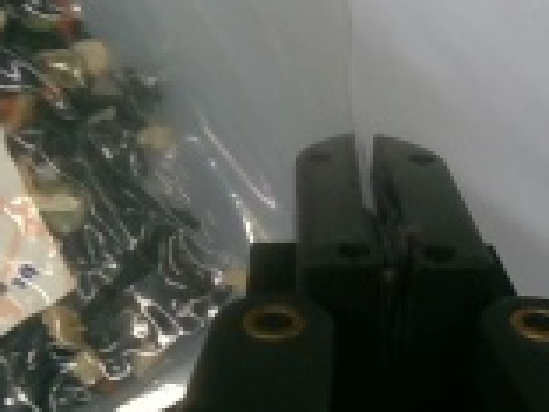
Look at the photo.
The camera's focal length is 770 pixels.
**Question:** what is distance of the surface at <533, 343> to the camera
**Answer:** 0.070 meters.

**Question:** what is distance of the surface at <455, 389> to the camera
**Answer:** 0.079 meters.

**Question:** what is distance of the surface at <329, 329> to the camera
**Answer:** 0.071 meters.

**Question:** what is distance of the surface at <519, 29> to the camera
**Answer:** 0.208 meters.

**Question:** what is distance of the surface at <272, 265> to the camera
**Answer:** 0.085 meters.

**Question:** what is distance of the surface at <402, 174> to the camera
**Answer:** 0.092 meters.

